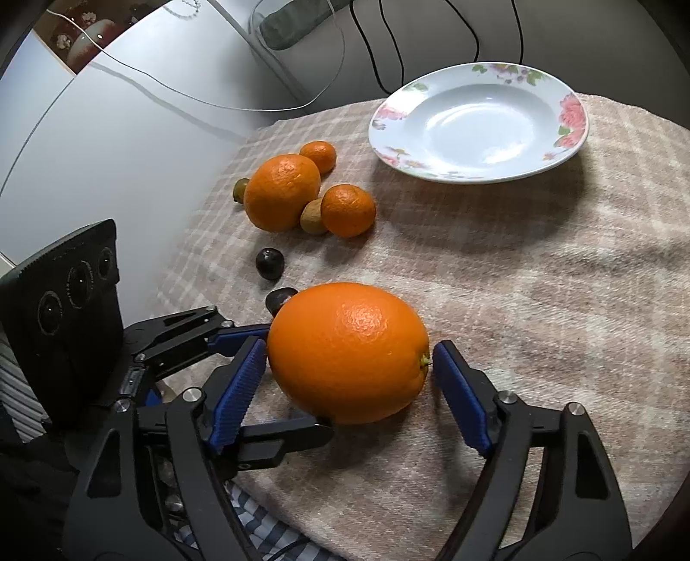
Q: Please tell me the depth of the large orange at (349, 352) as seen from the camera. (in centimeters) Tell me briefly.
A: Measured from the camera, the large orange at (349, 352) is 8.6cm away.
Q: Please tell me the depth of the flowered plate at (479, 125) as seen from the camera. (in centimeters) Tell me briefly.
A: Measured from the camera, the flowered plate at (479, 125) is 17.5cm away.
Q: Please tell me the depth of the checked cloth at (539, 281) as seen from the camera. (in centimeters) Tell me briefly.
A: Measured from the camera, the checked cloth at (539, 281) is 11.3cm away.
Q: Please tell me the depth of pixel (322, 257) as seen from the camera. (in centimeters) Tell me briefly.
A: Measured from the camera, pixel (322, 257) is 20.1cm away.
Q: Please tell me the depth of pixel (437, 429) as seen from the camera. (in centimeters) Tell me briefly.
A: Measured from the camera, pixel (437, 429) is 10.5cm away.
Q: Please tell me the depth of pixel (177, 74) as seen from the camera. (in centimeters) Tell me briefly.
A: Measured from the camera, pixel (177, 74) is 30.8cm away.
